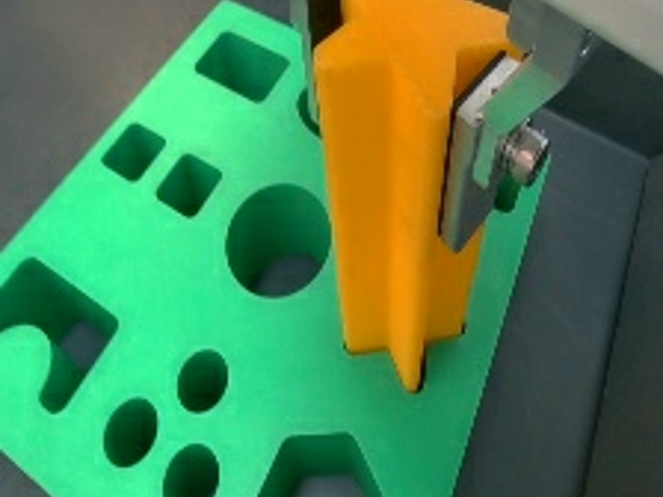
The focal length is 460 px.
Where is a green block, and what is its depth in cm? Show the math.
Position in the image: (155, 383)
Edge pixels: (47, 202), (456, 463)
Apparent size = sqrt((456 - 47)**2 + (463 - 202)**2) = 485 px
Physical size ~ 22.8 cm
Depth = focal length * physical size / apparent size = 460 * 22.8 / 485 = 21.6 cm
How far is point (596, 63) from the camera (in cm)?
31.1
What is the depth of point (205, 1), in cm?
39.8
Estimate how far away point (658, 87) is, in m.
0.298
